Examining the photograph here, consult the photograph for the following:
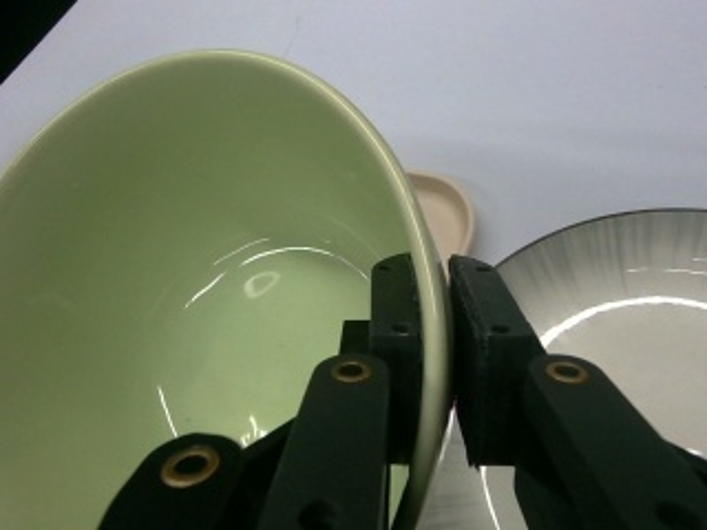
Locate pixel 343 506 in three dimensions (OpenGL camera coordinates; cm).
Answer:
(-0.1, -2.4, -4.8)

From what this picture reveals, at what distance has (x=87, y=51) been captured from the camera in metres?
0.507

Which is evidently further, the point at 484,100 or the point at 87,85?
the point at 87,85

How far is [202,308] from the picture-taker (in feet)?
0.618

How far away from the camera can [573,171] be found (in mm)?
227

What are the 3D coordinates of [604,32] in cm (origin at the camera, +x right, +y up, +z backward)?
(14.3, 13.3, -26.1)

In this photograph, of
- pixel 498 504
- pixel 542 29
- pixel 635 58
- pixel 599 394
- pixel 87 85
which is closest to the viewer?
pixel 599 394

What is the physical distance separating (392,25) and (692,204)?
233 millimetres

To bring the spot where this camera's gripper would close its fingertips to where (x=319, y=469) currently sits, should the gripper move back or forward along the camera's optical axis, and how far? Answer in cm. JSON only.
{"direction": "back", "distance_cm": 5.8}

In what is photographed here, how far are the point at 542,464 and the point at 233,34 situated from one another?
0.434 meters

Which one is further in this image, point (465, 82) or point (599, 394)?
point (465, 82)

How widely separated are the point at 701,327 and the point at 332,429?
0.173 meters

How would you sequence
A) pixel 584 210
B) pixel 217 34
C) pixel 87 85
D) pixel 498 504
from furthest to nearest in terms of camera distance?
pixel 87 85
pixel 217 34
pixel 584 210
pixel 498 504

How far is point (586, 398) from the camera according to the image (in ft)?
0.198

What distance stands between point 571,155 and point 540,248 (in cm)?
7.4

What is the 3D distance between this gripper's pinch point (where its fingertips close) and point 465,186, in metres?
0.151

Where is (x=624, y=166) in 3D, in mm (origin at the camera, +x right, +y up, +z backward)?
(129, 47, -218)

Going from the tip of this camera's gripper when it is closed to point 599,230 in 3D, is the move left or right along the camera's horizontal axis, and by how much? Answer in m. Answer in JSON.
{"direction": "right", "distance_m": 0.080}

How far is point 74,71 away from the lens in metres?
0.495

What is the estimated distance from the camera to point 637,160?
217mm

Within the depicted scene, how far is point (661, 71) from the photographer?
234mm

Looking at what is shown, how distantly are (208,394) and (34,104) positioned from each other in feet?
1.484

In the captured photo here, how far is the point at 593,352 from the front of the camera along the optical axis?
0.180 m

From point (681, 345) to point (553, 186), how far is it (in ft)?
0.306

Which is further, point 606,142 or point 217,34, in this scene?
point 217,34

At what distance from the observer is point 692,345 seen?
168 mm

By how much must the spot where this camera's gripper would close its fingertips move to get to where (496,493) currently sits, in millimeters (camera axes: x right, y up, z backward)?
(35, -78, -61)
